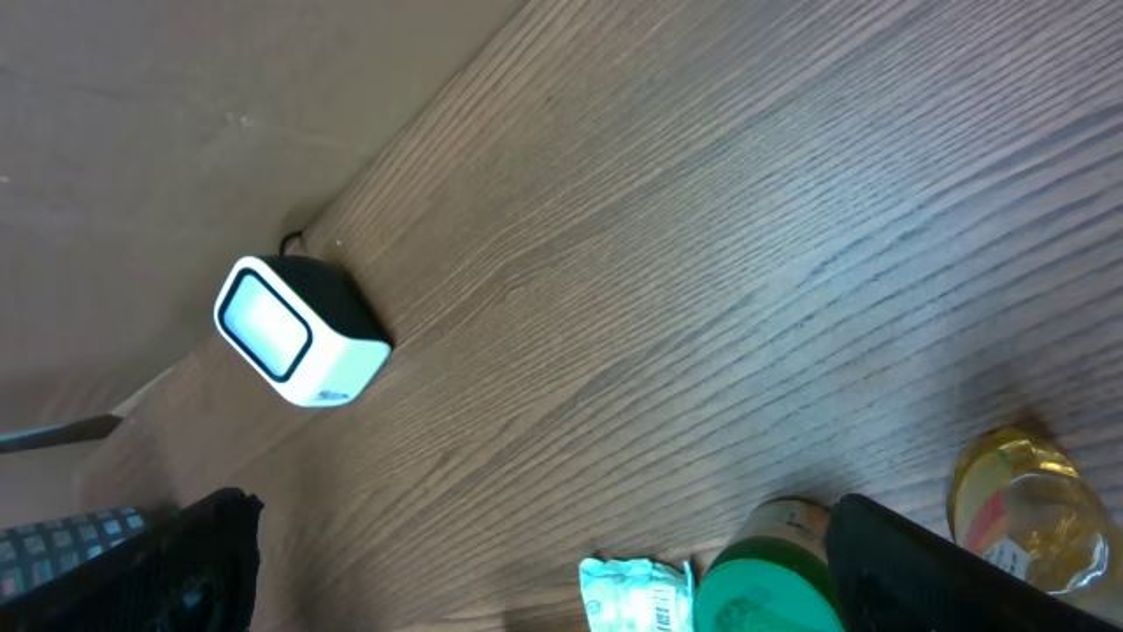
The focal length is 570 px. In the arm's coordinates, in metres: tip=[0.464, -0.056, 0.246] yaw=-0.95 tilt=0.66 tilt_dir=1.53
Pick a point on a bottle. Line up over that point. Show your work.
Bottle: at (1030, 524)
Spot straight below the gripper: (802, 364)
Error right in the picture ≈ 0.087 m
Error up in the picture ≈ -0.043 m
Picture right, in the arm's axes = (cos(yaw), sin(yaw)) = (cos(-0.95), sin(-0.95)) = (0.582, -0.813)
Picture up, in the arm's axes = (-sin(yaw), cos(yaw)) = (0.813, 0.582)
Move = error right · picture right + error up · picture up = 0.087 · (0.582, -0.813) + (-0.043) · (0.813, 0.582) = (0.016, -0.096) m
Target = tip + move = (0.464, -0.056) + (0.016, -0.096) = (0.480, -0.152) m
Distance to move = √(0.016² + (-0.096)²) = 0.097 m
Already lined up (within 0.02 m)? 0.097 ≥ 0.02, so no
